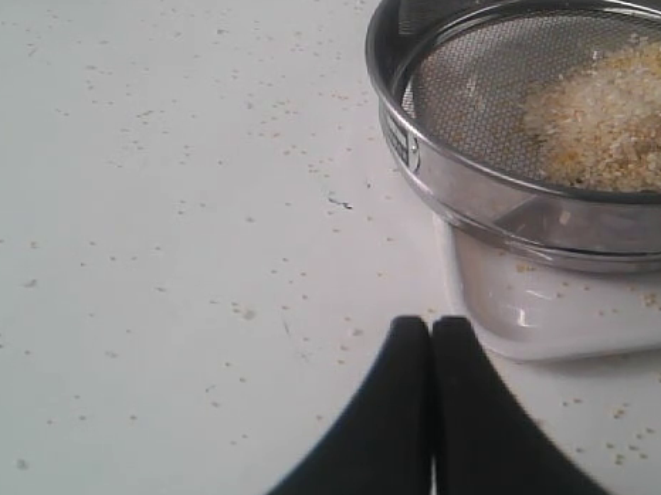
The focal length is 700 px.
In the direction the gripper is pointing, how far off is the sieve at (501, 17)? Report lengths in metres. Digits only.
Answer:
0.303
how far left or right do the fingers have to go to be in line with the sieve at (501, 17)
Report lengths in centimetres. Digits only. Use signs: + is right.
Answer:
+4.5
